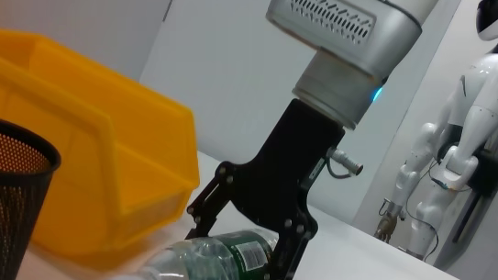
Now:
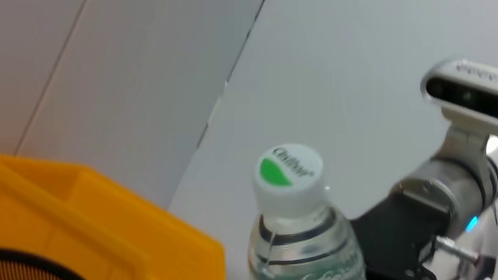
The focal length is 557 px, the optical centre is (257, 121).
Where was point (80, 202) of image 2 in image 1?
[39, 71]
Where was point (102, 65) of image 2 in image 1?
out of view
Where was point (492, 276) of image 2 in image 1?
[457, 144]
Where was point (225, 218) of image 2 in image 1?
[196, 91]
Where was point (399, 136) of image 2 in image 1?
hidden
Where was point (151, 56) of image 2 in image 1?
out of view
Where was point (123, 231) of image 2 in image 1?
[87, 99]
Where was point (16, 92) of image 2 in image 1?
out of view
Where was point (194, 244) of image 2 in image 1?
[162, 110]
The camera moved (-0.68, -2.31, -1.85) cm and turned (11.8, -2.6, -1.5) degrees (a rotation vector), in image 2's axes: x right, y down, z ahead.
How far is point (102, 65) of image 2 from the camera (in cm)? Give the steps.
Same point in image 1: out of view, so can't triangulate
Depth ≈ 61.1 cm
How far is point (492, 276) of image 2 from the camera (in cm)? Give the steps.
Same point in image 1: (457, 144)
Lens distortion: small
Without the rotation = (457, 144) rotated by (-11.8, 2.6, 1.5) degrees = (491, 269)
Shift in y = 269 − 276 = -7 px, too small to triangulate
Depth ≈ 179.2 cm
